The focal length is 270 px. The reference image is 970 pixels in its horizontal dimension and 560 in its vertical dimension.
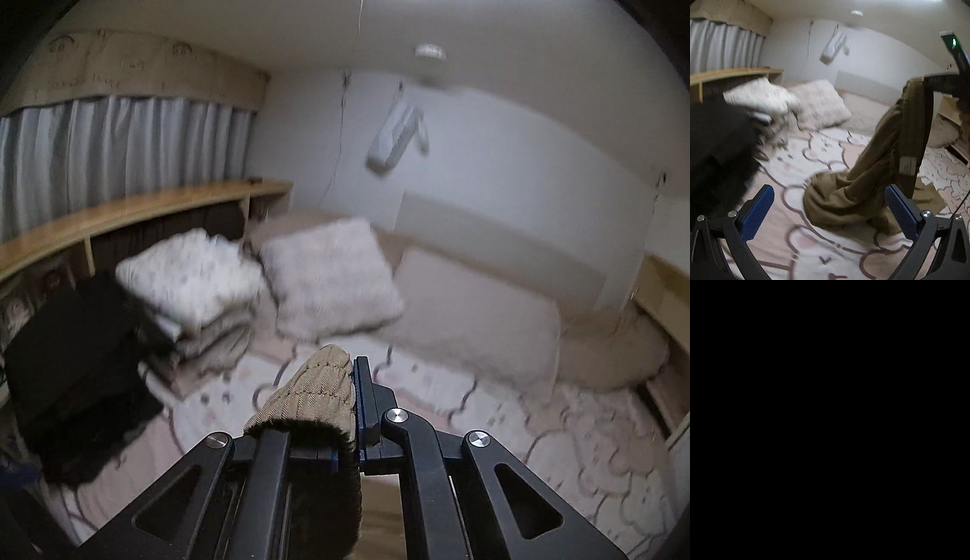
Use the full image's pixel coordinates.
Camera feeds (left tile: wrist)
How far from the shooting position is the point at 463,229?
3.493ft

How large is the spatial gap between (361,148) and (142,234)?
0.956m

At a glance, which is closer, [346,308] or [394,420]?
[394,420]

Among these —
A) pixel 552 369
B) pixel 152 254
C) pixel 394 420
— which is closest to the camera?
pixel 394 420

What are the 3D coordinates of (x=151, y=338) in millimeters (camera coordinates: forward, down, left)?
(440, 99, 423)

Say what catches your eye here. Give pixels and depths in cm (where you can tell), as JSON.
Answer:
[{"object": "fluffy pillow", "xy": [332, 276], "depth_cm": 73.0}, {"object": "wooden shelf", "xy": [129, 216], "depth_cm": 48.5}, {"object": "brown garment", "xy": [311, 396]}]

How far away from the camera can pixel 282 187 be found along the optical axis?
1.247 m

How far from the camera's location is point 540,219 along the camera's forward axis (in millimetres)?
924

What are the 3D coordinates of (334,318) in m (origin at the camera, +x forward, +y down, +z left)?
(0.730, 0.073, 0.044)

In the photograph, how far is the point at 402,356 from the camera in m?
0.701

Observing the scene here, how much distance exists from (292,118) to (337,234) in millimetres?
809

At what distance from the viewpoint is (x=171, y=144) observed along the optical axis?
2.531 ft

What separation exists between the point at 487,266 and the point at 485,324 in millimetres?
271

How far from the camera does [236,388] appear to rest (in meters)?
0.498

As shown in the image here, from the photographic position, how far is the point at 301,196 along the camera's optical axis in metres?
1.261

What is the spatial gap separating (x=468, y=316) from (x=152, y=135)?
4.312 ft

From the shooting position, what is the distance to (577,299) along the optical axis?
0.956m

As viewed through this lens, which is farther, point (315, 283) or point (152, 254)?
point (315, 283)
